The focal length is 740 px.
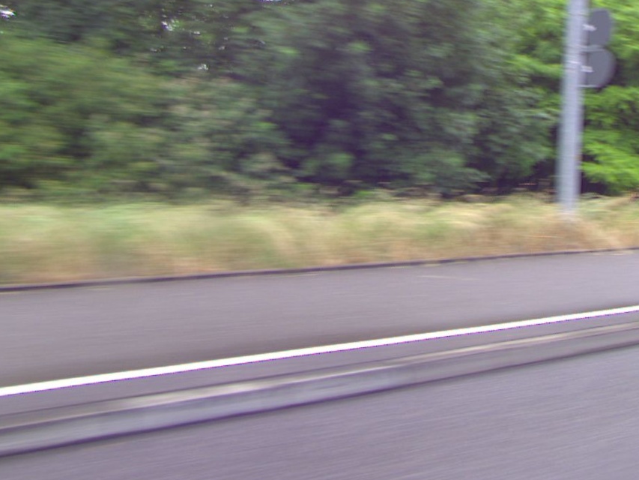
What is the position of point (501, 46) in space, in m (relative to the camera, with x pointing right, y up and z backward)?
(3.62, 3.69, -14.37)

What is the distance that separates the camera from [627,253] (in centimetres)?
1128

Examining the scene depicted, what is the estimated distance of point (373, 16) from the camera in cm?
1096

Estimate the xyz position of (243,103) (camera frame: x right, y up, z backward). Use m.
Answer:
(-1.19, 2.06, -11.45)

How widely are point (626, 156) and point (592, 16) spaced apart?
4694 mm

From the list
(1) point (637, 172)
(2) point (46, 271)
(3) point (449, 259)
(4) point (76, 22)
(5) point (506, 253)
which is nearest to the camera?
(2) point (46, 271)

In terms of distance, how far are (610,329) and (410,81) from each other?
6.25 metres

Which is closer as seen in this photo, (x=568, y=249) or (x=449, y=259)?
(x=449, y=259)

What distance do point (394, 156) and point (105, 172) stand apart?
15.3 ft

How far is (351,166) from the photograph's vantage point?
1252 cm

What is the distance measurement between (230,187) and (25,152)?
9.91ft

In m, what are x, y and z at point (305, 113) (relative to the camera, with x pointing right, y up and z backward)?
(-0.23, 1.95, -11.74)

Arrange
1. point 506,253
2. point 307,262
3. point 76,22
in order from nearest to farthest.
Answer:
point 307,262, point 506,253, point 76,22

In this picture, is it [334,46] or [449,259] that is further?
[334,46]

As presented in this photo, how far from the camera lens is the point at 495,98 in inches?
576

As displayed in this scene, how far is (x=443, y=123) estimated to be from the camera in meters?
12.0

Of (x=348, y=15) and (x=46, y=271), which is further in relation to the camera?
(x=348, y=15)

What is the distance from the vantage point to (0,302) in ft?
20.8

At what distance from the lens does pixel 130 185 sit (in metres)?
10.5

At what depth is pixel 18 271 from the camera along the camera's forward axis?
6.94 meters

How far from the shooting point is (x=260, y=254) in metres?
8.45

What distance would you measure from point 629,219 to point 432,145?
377cm

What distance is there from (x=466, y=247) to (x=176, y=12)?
22.4ft
